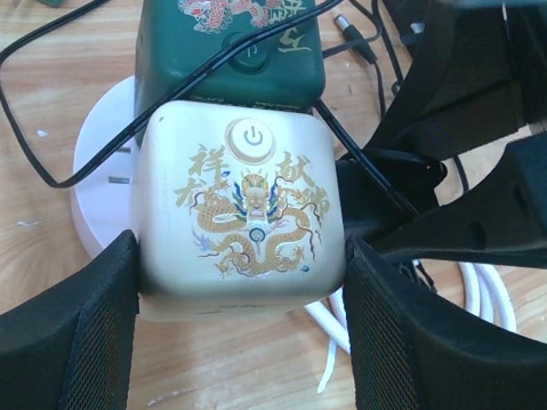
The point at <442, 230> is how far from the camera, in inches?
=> 6.0 in
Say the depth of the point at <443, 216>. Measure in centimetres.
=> 15.0 cm
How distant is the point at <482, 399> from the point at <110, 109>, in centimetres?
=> 16.9 cm
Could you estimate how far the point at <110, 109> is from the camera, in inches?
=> 7.6 in
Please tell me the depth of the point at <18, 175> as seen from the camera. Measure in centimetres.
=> 19.6 cm
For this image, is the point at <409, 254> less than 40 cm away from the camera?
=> Yes
